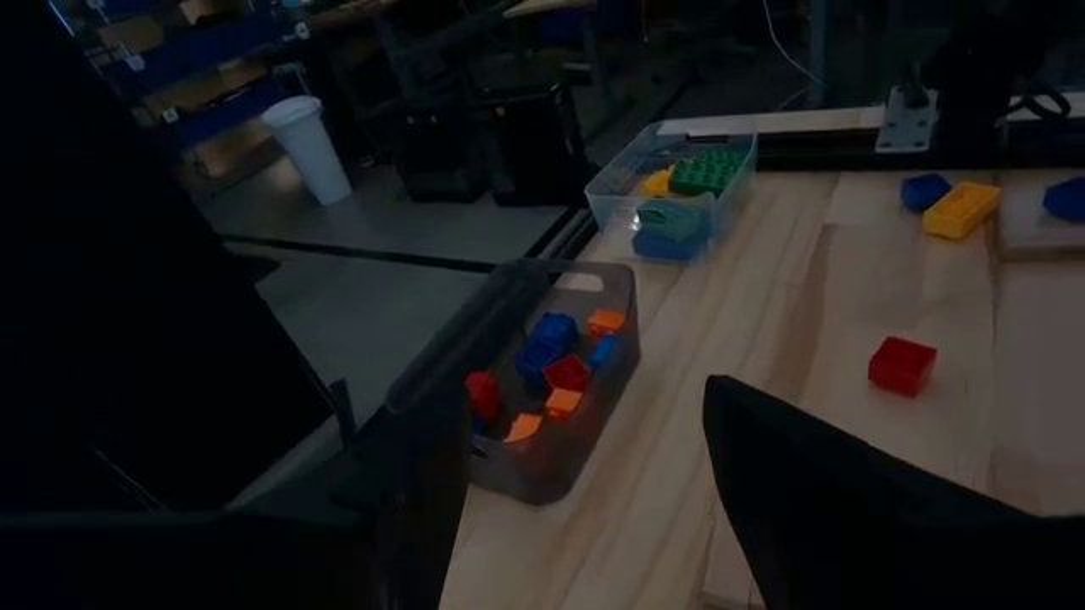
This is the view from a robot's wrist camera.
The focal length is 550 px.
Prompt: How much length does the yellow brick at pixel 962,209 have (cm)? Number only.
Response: 7.0

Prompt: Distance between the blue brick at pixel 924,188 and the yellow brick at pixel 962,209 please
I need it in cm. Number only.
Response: 4.6

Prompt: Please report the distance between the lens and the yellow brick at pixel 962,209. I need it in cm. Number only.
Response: 49.2

